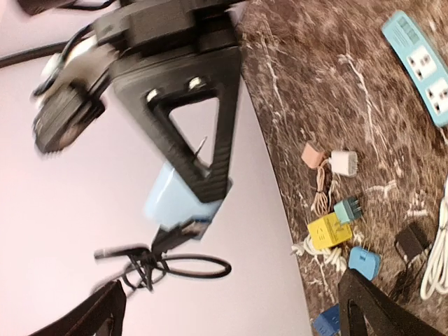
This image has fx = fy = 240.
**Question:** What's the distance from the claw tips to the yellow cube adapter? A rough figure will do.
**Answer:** 377 mm, roughly.

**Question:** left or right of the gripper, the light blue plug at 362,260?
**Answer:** That's right.

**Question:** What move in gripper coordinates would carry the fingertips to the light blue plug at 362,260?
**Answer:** Move 266 mm to the right, 219 mm down and 207 mm forward.

